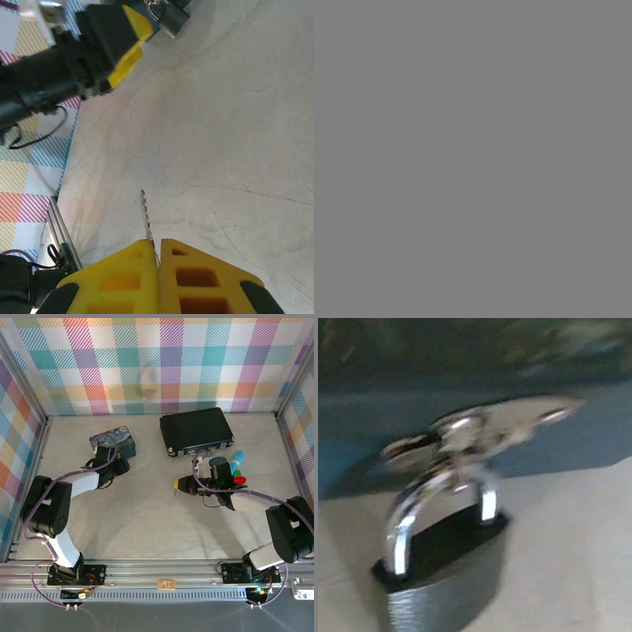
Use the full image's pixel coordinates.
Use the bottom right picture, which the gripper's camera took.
### Calculate the distance from the padlock located at (437,581) to the point at (619,520). In millimeters, please. A rough figure will do. Use a full sentence.
Going straight from the padlock located at (437,581) to the point at (619,520) covers 79 mm.

### depth of the padlock located at (437,581)
In millimeters, please. A rough figure will do. Use a full sentence.
The scene depth at the padlock located at (437,581) is 109 mm.

### Need depth of the point at (410,539) from the camera. In millimeters, please. A rough figure will do. Use a full sentence.
The distance from the camera to the point at (410,539) is 113 mm.

### Work out whether the point at (619,520) or the point at (360,578) is the more distant one. Use a full sentence.
Of the point at (619,520) and the point at (360,578), the one farther from the camera is the point at (619,520).

### Is the point at (323,559) set back farther from the camera than the point at (595,508)? (Y/N)
N

### distance from camera to the point at (602,562)? In millimeters, please. A rough figure will do. Use a full sentence.
Measured from the camera, the point at (602,562) is 164 mm away.

### depth of the point at (581,545)
In millimeters, please. A rough figure will do. Use a full sentence.
Looking through the camera, the point at (581,545) is about 162 mm away.

